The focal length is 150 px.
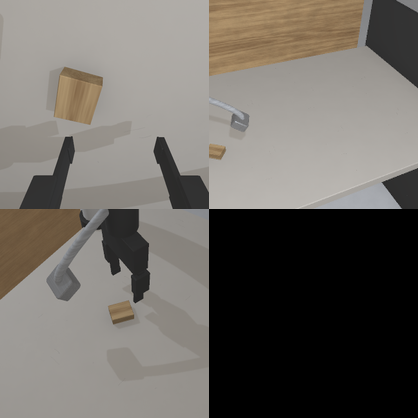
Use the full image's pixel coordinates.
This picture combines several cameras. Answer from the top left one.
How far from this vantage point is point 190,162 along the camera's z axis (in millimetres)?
219

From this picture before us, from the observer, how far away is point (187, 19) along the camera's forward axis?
0.118 m

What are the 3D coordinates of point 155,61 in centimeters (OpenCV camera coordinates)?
(4.6, -3.8, 13.8)

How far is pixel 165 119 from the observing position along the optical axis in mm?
175

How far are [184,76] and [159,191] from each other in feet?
0.708

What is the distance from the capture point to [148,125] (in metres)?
0.181

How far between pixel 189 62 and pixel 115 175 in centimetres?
19.0

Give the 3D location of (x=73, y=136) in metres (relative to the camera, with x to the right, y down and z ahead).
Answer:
(-0.038, 0.040, 0.192)

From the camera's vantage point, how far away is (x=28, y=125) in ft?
0.599

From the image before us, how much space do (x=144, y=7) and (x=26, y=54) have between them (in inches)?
4.12

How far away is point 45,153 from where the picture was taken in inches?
8.29

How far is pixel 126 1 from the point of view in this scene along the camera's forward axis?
11.3cm

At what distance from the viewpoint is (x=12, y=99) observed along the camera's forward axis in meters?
0.163

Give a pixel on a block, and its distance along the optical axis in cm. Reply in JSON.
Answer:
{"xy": [77, 95], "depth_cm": 13.5}

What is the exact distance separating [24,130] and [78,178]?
4.61 inches
